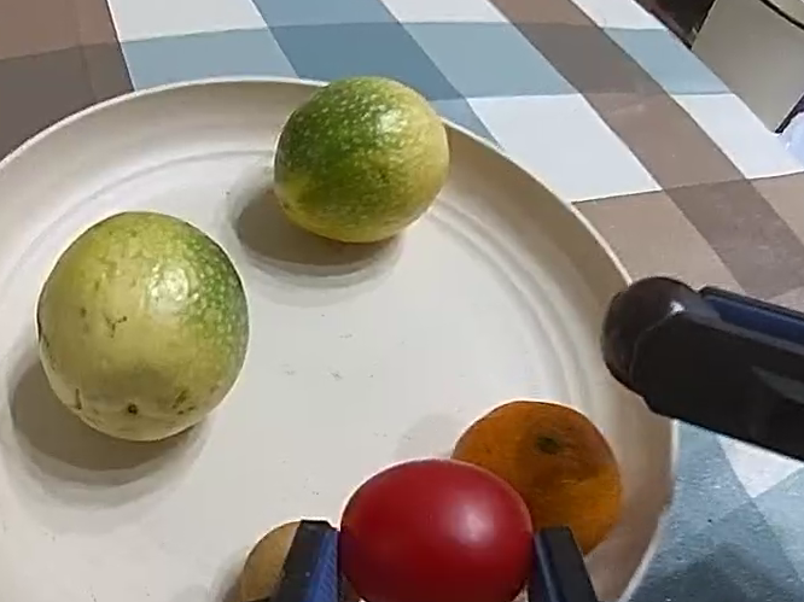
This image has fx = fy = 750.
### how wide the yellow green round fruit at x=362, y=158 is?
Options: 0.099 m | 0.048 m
0.048 m

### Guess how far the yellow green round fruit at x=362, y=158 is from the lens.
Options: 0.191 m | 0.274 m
0.191 m

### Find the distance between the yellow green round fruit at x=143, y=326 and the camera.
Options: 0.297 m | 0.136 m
0.136 m

